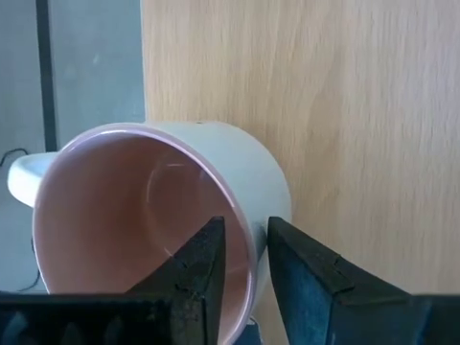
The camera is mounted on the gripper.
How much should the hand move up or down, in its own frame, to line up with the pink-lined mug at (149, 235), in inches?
1.4 down
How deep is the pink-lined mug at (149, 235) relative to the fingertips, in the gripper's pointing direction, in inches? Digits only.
2.2
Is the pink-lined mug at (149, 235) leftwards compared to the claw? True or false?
true
